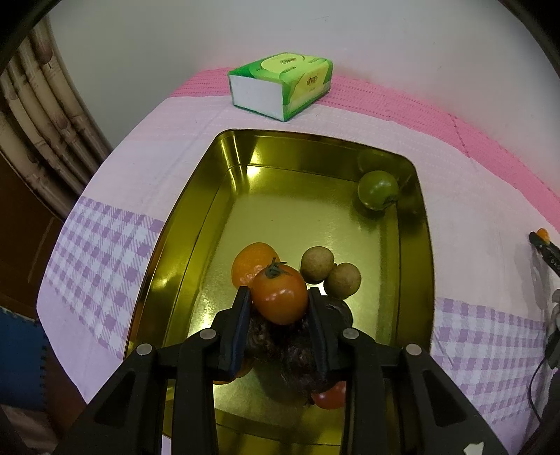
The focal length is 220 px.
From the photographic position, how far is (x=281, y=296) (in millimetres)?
99

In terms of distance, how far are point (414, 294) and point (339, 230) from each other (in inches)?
3.18

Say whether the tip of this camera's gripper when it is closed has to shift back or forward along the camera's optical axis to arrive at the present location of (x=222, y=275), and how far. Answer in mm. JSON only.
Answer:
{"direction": "forward", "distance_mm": 31}

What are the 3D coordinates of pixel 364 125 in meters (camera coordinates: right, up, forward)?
(0.115, 0.151, 0.246)

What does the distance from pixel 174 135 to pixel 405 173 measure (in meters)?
0.284

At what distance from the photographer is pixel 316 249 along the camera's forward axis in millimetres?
148

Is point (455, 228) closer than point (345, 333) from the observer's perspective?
No

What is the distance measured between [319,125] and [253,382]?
0.280m

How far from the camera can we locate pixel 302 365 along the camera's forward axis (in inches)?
3.93

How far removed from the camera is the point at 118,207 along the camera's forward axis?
19.9 centimetres

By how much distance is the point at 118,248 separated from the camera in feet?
0.575

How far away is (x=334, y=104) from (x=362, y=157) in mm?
170

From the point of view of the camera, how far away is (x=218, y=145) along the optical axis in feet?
0.559

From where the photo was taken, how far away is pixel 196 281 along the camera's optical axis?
0.159 m

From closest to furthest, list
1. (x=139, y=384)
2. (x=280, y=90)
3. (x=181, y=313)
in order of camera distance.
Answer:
(x=139, y=384), (x=181, y=313), (x=280, y=90)

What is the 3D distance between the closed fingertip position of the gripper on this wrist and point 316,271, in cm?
3.1

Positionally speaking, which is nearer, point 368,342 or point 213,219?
point 368,342

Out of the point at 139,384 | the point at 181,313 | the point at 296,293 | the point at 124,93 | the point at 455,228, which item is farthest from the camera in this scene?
the point at 124,93

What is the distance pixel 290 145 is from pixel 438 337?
209 mm

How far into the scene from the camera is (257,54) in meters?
0.327

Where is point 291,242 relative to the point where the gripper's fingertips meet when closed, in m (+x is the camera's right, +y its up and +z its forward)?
(0.010, 0.031, 0.041)

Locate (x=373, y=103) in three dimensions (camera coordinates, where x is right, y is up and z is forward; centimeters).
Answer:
(15.5, 22.1, 27.8)

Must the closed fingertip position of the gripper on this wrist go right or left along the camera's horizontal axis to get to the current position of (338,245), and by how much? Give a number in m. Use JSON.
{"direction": "right", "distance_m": 0.048}

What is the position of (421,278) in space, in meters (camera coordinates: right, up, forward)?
(0.095, -0.027, 0.119)

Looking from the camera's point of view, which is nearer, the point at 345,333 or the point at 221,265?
the point at 345,333

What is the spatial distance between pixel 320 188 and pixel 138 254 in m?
0.183

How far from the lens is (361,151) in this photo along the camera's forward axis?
0.159 meters
